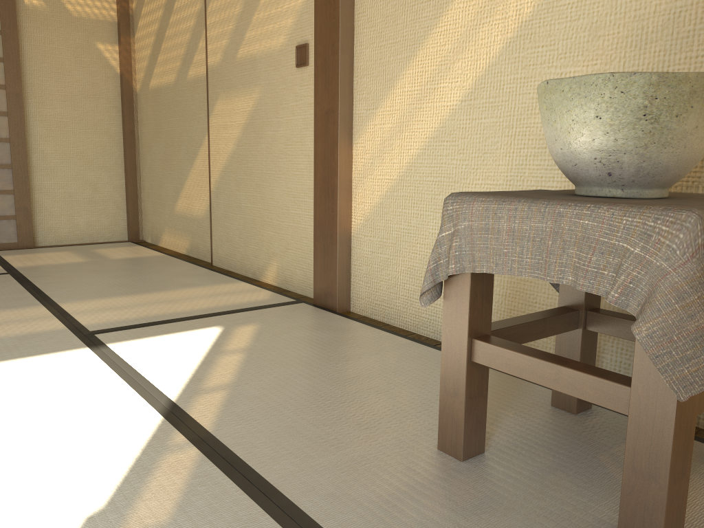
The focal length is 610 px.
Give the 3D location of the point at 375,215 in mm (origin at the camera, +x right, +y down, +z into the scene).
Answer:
(99, -202, 2539)

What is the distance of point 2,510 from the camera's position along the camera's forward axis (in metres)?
1.15

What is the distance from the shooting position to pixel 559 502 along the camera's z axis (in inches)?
47.2

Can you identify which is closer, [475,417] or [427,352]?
[475,417]

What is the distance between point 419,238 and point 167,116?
2.71 meters

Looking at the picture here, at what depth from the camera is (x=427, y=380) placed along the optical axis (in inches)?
73.1

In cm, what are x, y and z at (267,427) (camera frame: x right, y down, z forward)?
(-21, 41, 152)

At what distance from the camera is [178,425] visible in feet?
4.98

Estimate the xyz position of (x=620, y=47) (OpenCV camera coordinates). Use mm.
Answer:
(726, -585, 1649)

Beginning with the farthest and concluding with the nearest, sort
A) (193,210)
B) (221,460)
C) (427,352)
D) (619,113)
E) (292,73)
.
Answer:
(193,210)
(292,73)
(427,352)
(221,460)
(619,113)

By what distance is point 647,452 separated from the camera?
101 cm

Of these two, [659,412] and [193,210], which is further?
[193,210]

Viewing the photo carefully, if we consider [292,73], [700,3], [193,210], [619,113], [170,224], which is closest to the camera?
[619,113]

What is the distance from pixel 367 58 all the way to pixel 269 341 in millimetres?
1209

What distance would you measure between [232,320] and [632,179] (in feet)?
5.77

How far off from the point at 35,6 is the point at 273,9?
2.35 m

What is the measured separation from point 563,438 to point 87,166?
4.29 meters

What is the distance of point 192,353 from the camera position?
2.08 meters

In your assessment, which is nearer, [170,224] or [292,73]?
[292,73]

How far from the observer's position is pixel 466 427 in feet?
4.41

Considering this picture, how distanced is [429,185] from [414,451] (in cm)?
114

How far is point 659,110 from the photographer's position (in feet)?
3.51

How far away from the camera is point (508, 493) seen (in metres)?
1.23
